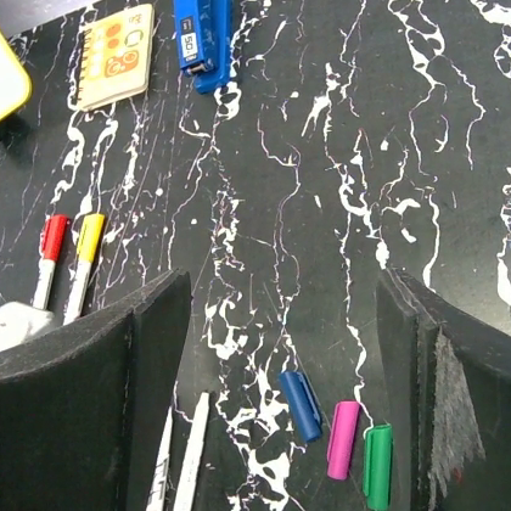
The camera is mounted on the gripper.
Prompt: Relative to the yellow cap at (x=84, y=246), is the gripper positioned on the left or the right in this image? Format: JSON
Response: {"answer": "right"}

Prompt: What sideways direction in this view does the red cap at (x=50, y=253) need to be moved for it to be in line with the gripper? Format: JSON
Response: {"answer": "right"}

